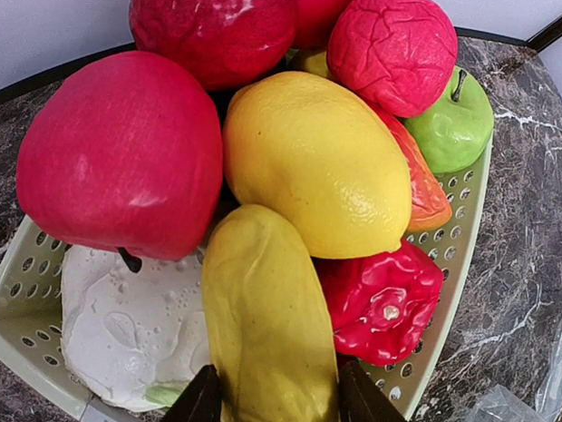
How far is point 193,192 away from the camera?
0.09 m

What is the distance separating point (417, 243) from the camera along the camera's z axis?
19.4 centimetres

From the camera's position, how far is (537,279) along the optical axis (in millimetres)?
288

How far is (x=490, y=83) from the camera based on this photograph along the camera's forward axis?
1.125ft

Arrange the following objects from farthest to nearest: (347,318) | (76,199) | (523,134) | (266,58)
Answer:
1. (523,134)
2. (347,318)
3. (266,58)
4. (76,199)

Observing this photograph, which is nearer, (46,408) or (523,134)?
(46,408)

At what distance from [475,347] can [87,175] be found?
32.8 cm

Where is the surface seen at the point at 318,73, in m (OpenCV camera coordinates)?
(0.020, -0.072, 0.152)

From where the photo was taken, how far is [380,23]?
11.5cm

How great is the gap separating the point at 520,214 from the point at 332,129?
339 millimetres

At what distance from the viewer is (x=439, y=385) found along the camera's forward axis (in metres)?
0.23

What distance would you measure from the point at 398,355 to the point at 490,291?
0.633ft

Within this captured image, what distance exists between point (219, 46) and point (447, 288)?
16.3 centimetres

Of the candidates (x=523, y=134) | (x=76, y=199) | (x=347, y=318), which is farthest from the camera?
(x=523, y=134)

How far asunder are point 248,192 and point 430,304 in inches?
4.36

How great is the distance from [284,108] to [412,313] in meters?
0.12

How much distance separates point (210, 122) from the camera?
3.73 inches

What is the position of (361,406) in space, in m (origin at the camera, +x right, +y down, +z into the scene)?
(0.021, 0.050, 0.067)

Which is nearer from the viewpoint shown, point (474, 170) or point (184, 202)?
point (184, 202)

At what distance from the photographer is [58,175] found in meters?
0.07

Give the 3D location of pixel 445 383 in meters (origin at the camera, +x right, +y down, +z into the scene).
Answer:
(0.151, 0.156, 0.227)

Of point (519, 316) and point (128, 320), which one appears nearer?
point (128, 320)

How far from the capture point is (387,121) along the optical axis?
0.15m
